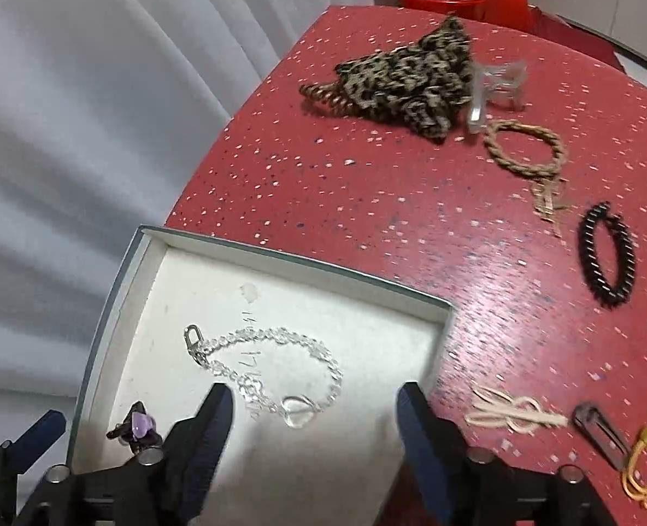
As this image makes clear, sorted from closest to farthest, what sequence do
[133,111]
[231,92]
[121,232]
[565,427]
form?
1. [565,427]
2. [133,111]
3. [121,232]
4. [231,92]

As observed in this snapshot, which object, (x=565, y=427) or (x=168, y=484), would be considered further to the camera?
(x=565, y=427)

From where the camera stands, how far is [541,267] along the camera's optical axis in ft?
0.532

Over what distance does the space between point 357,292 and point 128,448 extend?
199 mm

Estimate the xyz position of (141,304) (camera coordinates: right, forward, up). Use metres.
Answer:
(-0.136, 0.224, -0.028)

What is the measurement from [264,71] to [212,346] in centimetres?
50.0

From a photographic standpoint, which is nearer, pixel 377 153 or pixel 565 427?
pixel 565 427

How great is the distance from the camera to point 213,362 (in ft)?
0.626

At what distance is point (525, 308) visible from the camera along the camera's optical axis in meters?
0.157

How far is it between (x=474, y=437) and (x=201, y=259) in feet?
0.662

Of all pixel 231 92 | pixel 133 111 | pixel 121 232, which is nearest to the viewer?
pixel 133 111

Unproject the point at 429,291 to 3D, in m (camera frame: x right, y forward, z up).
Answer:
(0.058, 0.176, -0.015)

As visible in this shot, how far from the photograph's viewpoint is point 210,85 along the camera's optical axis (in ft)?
1.421

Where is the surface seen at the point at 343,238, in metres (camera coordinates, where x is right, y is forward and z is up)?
(0.012, 0.202, 0.015)

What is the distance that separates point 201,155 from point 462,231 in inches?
16.60

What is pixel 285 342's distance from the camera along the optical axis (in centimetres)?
18.3

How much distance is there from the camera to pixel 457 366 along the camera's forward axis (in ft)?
0.517

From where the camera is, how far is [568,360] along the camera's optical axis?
140 millimetres

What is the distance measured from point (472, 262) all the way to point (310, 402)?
4.63 inches

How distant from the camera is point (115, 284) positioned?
202 millimetres

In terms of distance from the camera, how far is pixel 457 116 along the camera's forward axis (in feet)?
0.697

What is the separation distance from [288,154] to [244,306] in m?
0.117

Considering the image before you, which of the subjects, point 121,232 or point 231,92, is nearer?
point 121,232
